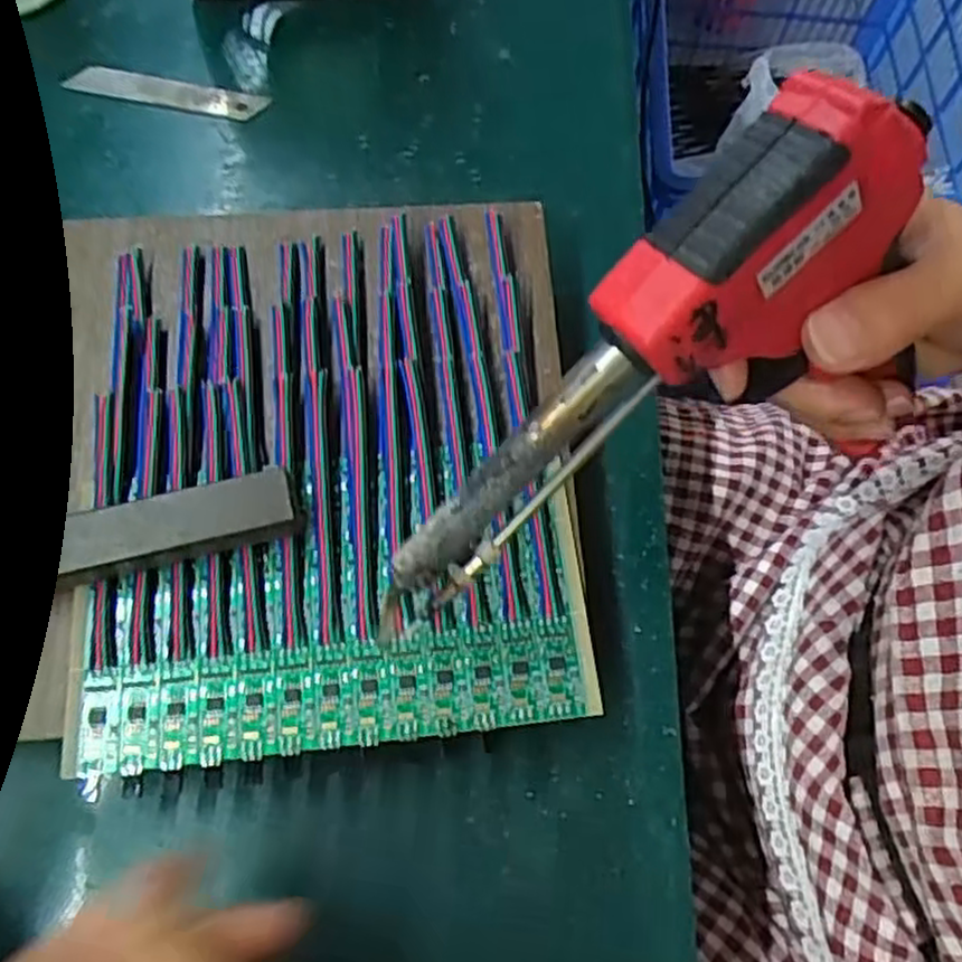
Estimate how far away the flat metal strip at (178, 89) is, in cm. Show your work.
Opposite edges: (71, 76), (264, 111)
True span ≈ 9.7 cm
Span in pixels = sqrt((264 - 71)^2 + (111 - 76)^2) = 196 px
Focal length ≈ 830 px
Distance = focal length * true span / span in pixels = 830 * 9.7 / 196 = 41.1 cm
